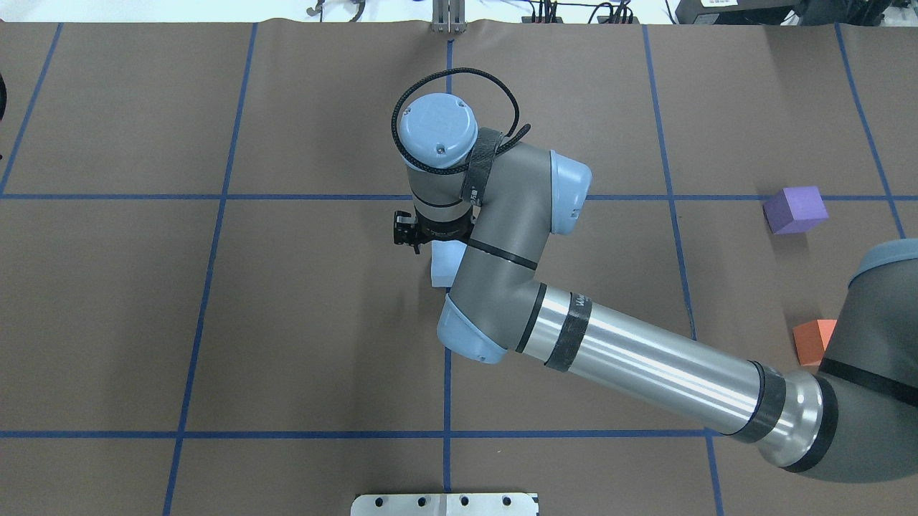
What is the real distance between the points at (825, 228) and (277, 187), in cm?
97.6
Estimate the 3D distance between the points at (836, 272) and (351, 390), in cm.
83.3
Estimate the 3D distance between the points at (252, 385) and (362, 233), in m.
0.300
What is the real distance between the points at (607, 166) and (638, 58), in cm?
27.0
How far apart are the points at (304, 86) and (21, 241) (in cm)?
55.4
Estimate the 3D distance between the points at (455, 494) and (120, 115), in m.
0.905
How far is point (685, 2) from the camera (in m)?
1.173
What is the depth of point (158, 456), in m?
0.738
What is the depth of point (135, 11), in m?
1.173
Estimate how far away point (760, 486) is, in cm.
73.7
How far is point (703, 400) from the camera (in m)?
0.464
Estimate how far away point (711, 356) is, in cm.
47.5
